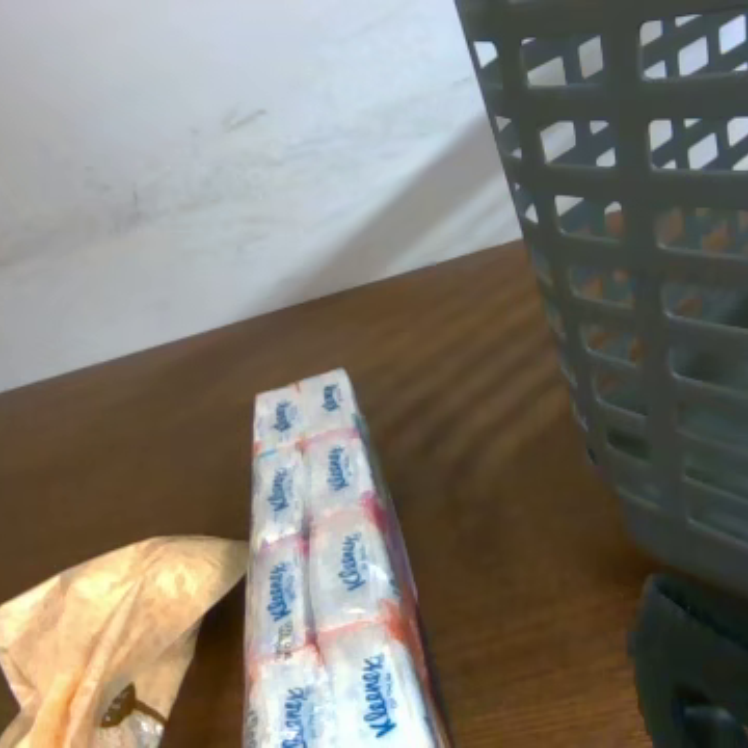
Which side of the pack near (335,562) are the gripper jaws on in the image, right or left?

left

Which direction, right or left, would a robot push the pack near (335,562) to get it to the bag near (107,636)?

left

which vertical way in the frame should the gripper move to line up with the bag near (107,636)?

down

